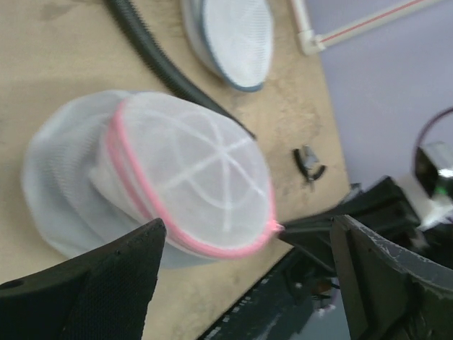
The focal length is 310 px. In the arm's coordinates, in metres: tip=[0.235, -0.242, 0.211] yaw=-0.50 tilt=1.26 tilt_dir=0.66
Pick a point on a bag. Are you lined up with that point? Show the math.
Bag: at (190, 167)
Spot straight below the gripper: (84, 229)
Error right in the image ≈ 0.022 m
Error up in the image ≈ 0.043 m
Image right, in the arm's axes = (cos(yaw), sin(yaw)) = (cos(-0.50), sin(-0.50)) = (0.878, -0.479)
Image up, in the arm's axes = (-sin(yaw), cos(yaw)) = (0.479, 0.878)
Move = error right × image right + error up × image up = 0.022 × (0.878, -0.479) + 0.043 × (0.479, 0.878) = (0.040, 0.027) m
New position = tip + move = (0.235, -0.242) + (0.040, 0.027) = (0.275, -0.215) m
Length of the move = √(0.040² + 0.027²) = 0.048 m
Lined up (within 0.02 m)? 0.048 ≥ 0.02, so no
